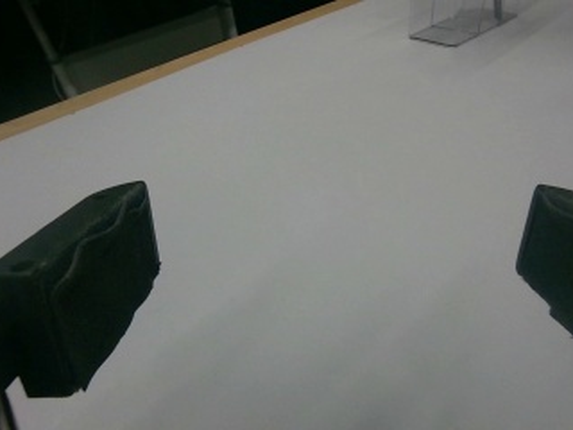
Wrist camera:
From the camera, how far is the spot at (507, 187)?
Answer: The camera is 21.8 cm from the spot at (507, 187).
Work out which of the spot at (18, 142) and the spot at (314, 219) is closer to the camera.
Answer: The spot at (314, 219), by the look of it.
What distance is the spot at (554, 341) from the camera at?
Answer: The depth is 14.6 cm.
which one is more distant the spot at (43, 29) or the spot at (24, 223)
Answer: The spot at (43, 29), I'd say.
depth of the spot at (326, 287)
Answer: The spot at (326, 287) sits about 18.3 cm away.
